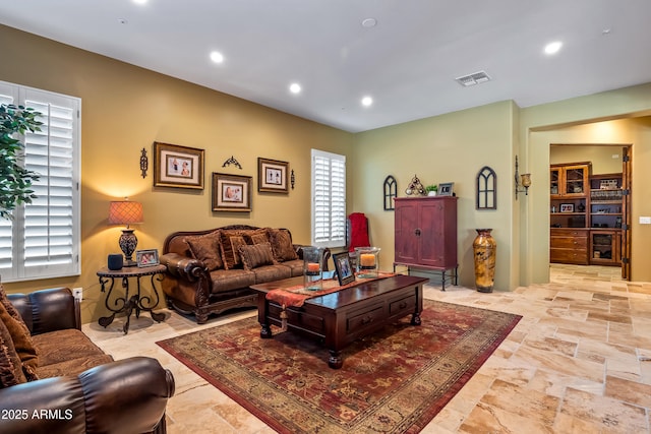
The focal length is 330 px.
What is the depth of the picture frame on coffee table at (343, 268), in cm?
328.1
